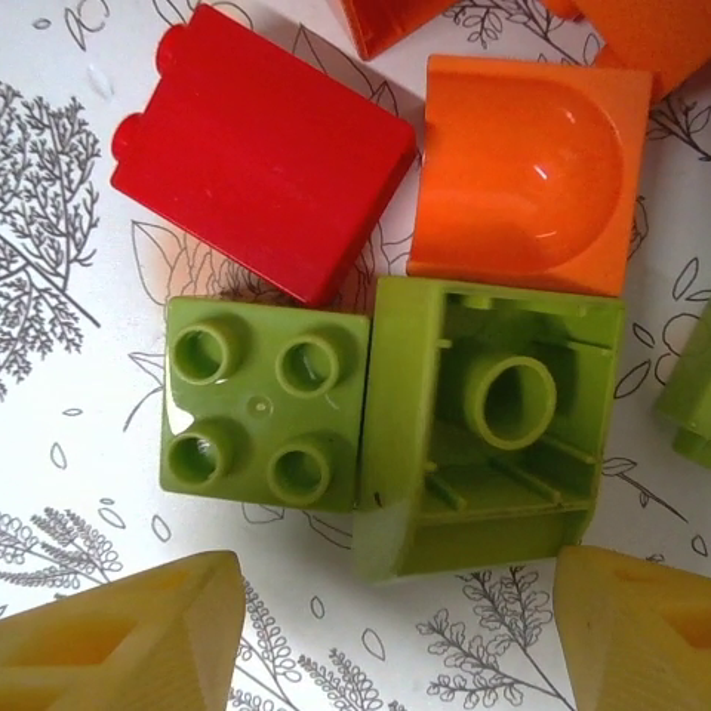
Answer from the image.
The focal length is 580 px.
In the wrist camera image, does the red brick at (262,148) need to be moved right or left to be at the upturned green brick at (485,427)?
Answer:
right
On which side of the gripper does the studded green brick at (267,403) appear in the picture, right or left?
Answer:
left
Does a forward translation of 2 cm leave the gripper's fingertips short of the point level with the studded green brick at (267,403)? True or false?
Answer:
false
Does the red brick at (262,148) need to move down or up in the image so that it reaches the upturned green brick at (485,427)?
Answer:
down
